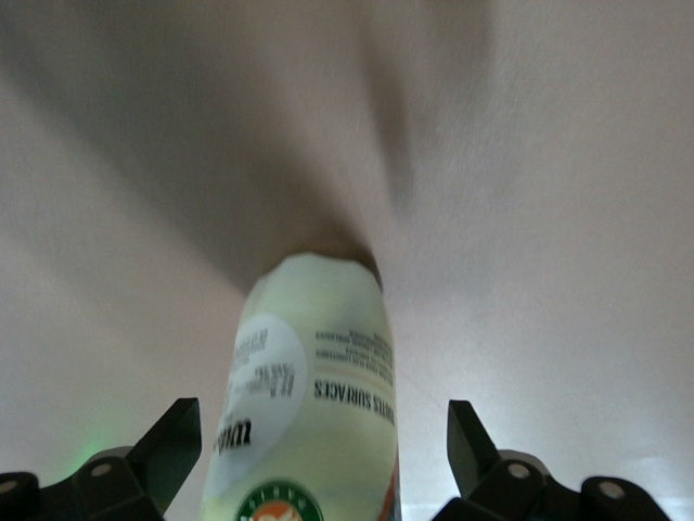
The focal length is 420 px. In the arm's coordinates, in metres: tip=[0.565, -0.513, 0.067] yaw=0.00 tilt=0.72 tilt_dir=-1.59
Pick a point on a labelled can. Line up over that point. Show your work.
Labelled can: at (309, 391)
Where the gripper would land: (331, 280)
Offset right in the picture: about -0.003 m
Offset up in the picture: about 0.028 m (as if seen from straight overhead; perspective puts the point's pixel below the landing spot)
Picture right, in the arm's axes = (cos(yaw), sin(yaw)) = (cos(0.00), sin(0.00)) = (1.000, 0.000)
Picture up, in the arm's axes = (-sin(yaw), cos(yaw)) = (0.000, 1.000)
Move = offset right * picture right + offset up * picture up = -0.003 * (1.000, 0.000) + 0.028 * (0.000, 1.000) = (-0.003, 0.028) m
Target = tip + move = (0.565, -0.513) + (-0.003, 0.028) = (0.562, -0.485) m
Distance to move = sqrt((-0.003)^2 + 0.028^2) = 0.028 m
Already lined up (within 0.02 m)? 0.028 >= 0.02, so no
